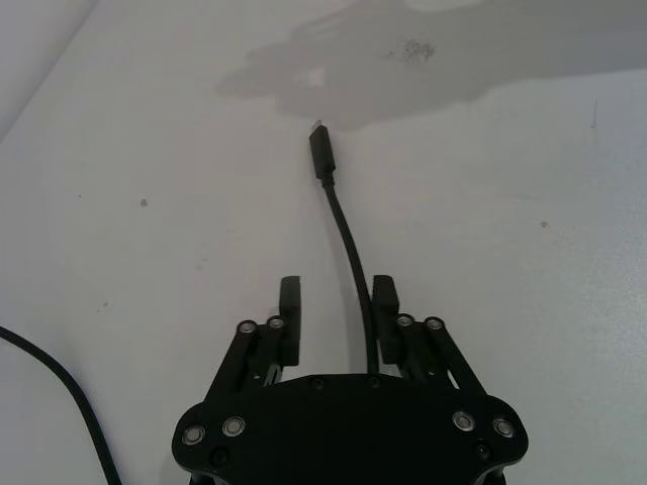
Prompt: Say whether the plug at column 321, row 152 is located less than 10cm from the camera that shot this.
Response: No.

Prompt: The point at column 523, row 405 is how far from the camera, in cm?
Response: Roughly 14.4cm.

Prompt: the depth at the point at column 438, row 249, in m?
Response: Its depth is about 0.175m.

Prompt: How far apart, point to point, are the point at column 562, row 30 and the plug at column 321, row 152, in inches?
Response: Roughly 6.1in.

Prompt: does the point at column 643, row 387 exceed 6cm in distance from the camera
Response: Yes.

